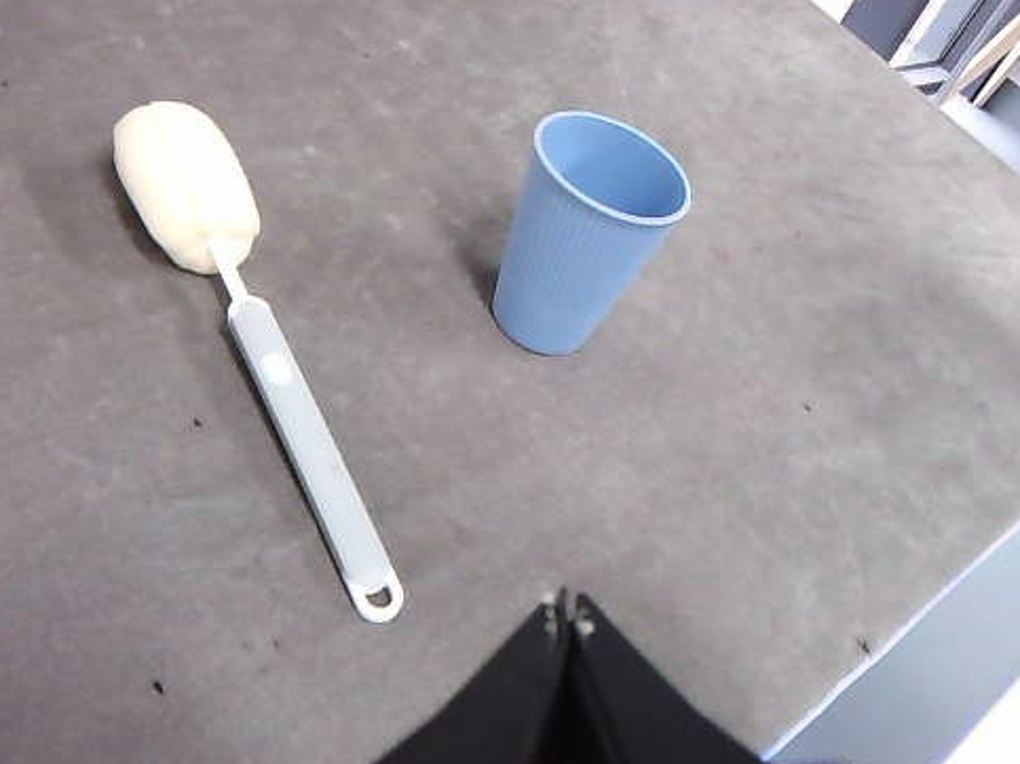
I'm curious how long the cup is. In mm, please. Somewhere around 122mm.
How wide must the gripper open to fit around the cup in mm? It's about 70mm across.
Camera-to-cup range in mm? Around 456mm.
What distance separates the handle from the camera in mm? 393mm, roughly.
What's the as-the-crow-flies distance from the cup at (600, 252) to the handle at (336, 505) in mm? They're about 172mm apart.
